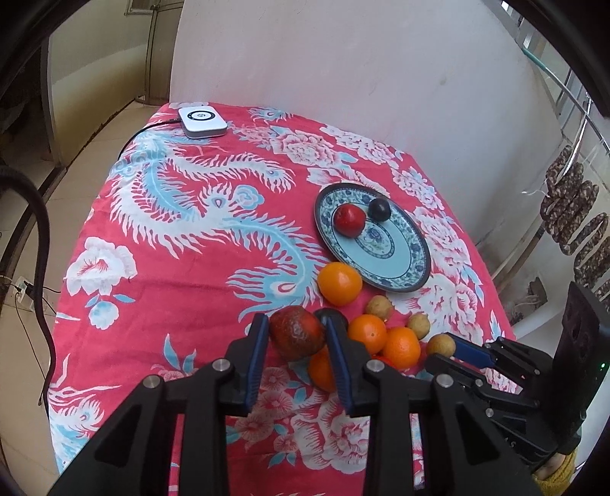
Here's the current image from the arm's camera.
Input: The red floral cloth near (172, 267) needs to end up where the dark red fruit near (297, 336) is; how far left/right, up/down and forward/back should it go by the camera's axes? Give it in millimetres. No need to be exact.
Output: 94 to the right, then 33 down, then 46 back
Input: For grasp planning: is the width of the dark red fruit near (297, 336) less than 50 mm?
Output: yes
